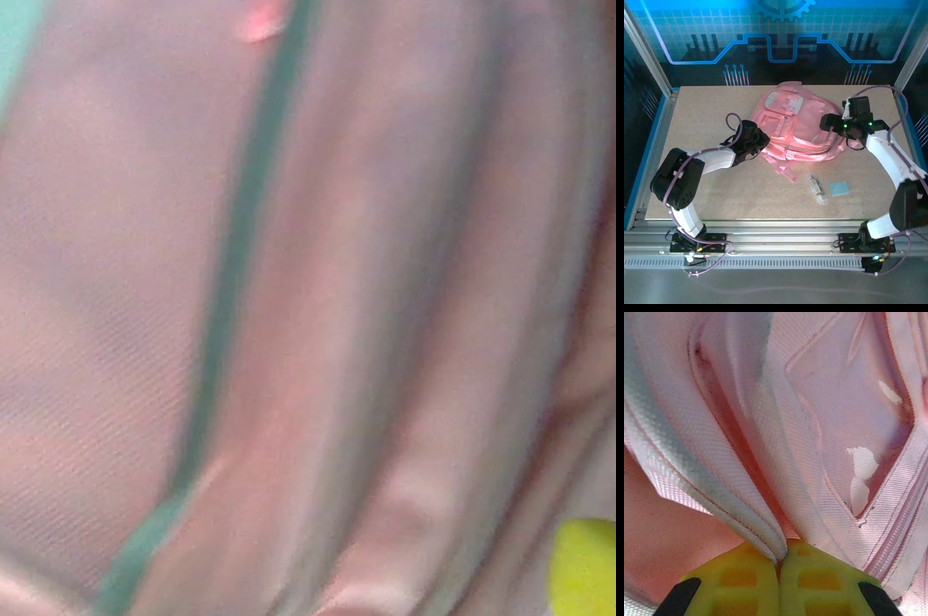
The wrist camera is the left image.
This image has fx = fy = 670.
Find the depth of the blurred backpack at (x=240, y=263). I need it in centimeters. 17.8 centimeters.
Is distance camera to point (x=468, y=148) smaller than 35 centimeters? Yes
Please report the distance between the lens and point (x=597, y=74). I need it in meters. About 0.165 meters from the camera.
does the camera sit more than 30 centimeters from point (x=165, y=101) No
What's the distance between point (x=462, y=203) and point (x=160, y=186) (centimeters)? It's about 8.6 centimeters.
